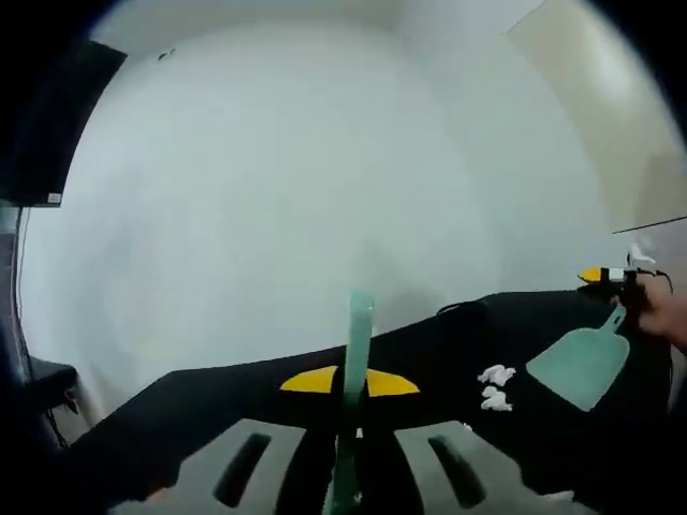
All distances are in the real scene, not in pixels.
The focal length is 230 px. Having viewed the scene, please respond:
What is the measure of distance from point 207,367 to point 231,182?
1.793 feet

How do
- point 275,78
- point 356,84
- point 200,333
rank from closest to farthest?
point 200,333
point 275,78
point 356,84

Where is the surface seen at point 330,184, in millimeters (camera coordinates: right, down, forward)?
(-62, -240, 643)

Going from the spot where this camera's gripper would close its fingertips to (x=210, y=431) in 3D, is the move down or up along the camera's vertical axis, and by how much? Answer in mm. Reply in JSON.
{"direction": "down", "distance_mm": 193}

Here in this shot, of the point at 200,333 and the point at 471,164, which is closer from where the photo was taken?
the point at 200,333

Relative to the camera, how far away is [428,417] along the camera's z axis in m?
0.061

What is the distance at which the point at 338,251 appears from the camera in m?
0.642

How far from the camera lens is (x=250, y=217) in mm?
578

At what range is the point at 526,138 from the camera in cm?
49.1

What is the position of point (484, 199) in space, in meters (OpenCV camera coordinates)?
(0.532, -0.262, 0.765)

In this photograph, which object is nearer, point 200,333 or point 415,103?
point 200,333

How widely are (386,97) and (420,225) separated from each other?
1.794ft

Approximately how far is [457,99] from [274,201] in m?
0.866

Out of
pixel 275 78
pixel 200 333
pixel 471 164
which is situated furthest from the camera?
pixel 471 164

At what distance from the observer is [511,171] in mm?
604

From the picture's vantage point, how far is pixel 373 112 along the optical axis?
696 mm

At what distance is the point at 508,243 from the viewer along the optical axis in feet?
2.300

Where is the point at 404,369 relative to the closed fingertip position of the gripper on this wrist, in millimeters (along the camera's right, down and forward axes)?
(99, 140, 250)

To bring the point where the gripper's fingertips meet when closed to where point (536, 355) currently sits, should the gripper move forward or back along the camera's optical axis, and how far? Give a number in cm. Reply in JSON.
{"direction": "forward", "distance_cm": 12.5}

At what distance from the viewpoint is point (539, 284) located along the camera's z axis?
58.2cm

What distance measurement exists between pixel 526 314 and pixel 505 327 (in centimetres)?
9.5

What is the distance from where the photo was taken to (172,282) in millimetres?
504

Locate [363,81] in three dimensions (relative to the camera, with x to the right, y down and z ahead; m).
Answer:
(0.049, -0.742, 0.693)

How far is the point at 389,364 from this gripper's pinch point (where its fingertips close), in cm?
33.5

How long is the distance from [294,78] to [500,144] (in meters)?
0.798

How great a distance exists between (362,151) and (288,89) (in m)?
0.375

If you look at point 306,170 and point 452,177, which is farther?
point 452,177
